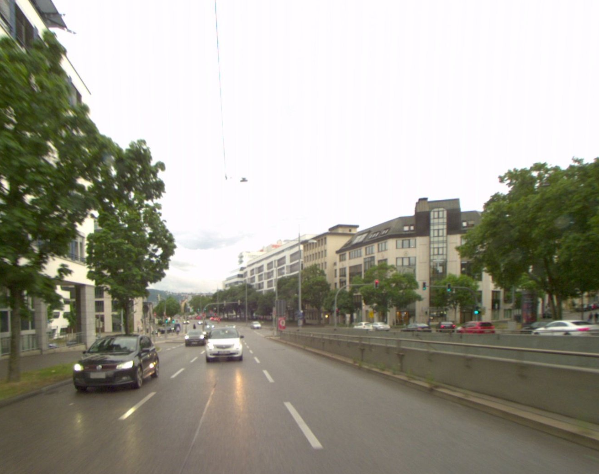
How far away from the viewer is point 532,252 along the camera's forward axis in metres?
43.7

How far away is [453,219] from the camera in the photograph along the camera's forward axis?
287 feet

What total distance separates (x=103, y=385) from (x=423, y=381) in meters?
7.81

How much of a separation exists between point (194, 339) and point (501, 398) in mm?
30067

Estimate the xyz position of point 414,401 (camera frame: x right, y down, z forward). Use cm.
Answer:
(229, 334, 835)

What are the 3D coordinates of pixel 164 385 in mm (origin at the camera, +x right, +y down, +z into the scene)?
(-4000, 4253, 11201)

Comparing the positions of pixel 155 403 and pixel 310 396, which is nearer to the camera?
pixel 155 403

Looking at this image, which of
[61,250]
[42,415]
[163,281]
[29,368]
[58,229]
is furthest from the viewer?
[163,281]

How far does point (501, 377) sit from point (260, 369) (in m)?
9.31

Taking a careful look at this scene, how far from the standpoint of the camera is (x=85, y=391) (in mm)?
8994

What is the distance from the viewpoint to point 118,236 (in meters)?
21.1

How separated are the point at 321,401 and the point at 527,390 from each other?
3.67 meters

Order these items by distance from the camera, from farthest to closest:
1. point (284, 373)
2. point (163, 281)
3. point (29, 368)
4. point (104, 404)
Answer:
point (163, 281)
point (29, 368)
point (284, 373)
point (104, 404)

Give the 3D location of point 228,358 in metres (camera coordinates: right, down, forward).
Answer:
(-3.16, 5.24, 17.40)

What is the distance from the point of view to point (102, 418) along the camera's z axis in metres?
6.97

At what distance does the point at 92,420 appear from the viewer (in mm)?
6766

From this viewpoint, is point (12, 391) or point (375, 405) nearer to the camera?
point (375, 405)

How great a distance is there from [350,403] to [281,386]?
2.85 m

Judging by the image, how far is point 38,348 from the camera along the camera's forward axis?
21.5m

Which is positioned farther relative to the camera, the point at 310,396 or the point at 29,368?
the point at 29,368

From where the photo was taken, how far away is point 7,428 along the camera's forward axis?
6.10 meters

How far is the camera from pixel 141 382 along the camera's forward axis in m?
10.1

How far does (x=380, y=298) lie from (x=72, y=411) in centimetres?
7490
